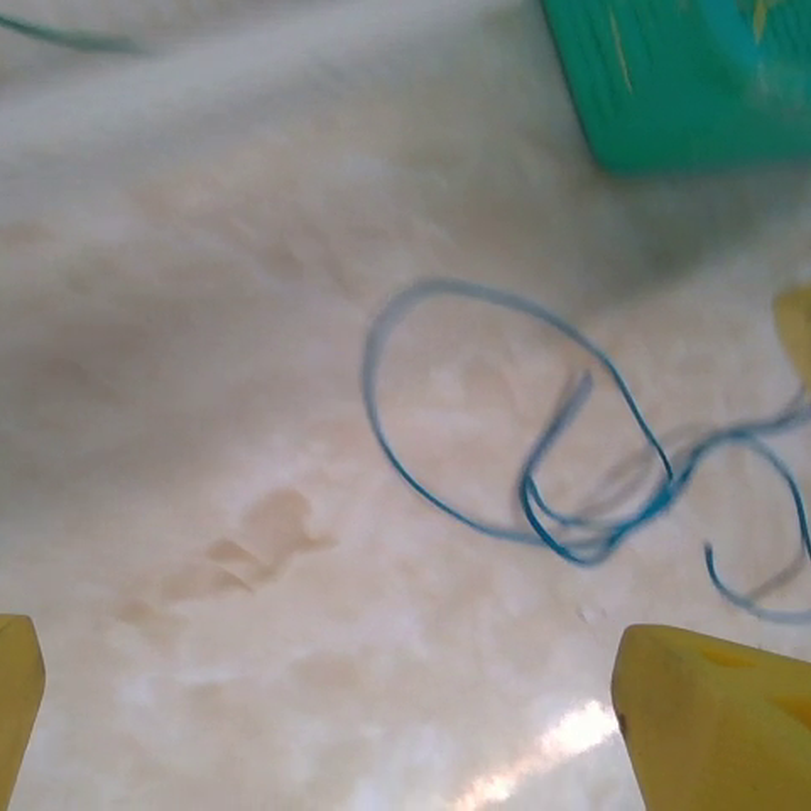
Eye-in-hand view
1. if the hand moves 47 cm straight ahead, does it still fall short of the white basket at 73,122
no
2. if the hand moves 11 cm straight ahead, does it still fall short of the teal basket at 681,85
yes
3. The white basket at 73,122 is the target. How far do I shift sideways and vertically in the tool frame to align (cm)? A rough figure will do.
left by 10, up by 6
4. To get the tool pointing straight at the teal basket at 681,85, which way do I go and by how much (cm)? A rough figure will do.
right by 12, up by 7
